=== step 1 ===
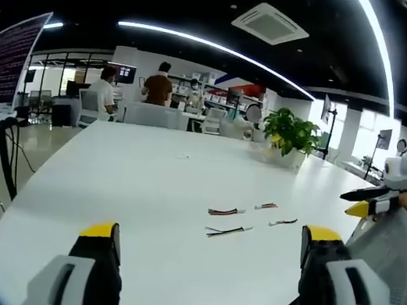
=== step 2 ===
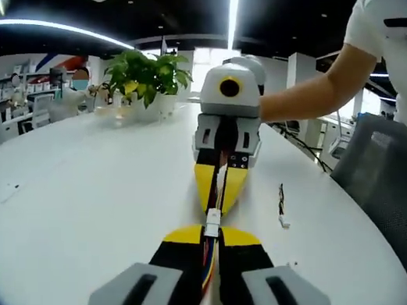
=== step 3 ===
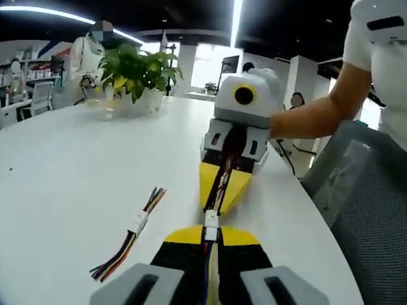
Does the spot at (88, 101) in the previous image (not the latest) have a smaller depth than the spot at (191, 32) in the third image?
yes
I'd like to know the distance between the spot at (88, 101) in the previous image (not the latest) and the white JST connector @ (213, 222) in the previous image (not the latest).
approximately 1.35 metres
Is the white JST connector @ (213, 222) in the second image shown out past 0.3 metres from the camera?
no
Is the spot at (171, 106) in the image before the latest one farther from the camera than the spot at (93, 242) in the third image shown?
yes
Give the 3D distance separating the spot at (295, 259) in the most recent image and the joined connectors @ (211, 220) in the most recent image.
approximately 0.11 metres
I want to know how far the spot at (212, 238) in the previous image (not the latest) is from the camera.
approximately 0.11 metres
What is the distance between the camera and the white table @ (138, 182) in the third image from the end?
approximately 0.38 metres
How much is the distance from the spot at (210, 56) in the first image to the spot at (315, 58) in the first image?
approximately 3.51 metres
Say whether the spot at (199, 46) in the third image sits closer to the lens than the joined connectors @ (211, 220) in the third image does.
no
